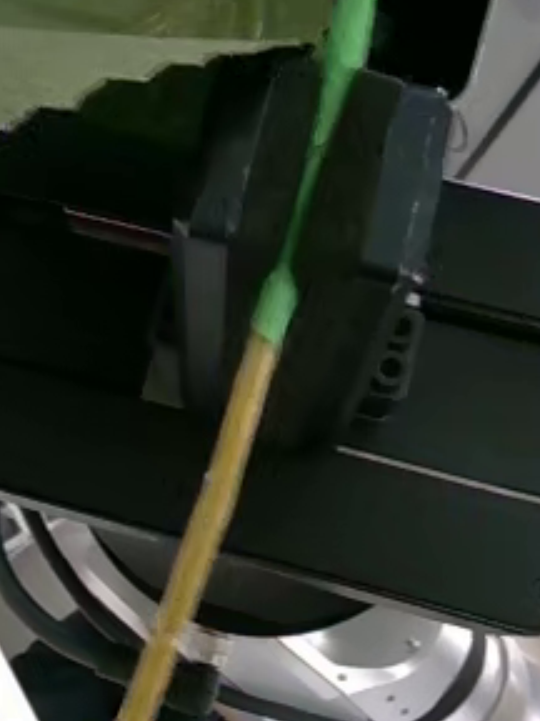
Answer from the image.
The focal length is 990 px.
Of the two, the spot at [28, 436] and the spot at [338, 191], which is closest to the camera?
The spot at [338, 191], I think.
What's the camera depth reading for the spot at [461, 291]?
The camera is 156 millimeters from the spot at [461, 291].
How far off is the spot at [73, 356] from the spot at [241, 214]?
Around 47 millimeters, point to point.
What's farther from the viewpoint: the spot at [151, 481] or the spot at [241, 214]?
It's the spot at [151, 481].
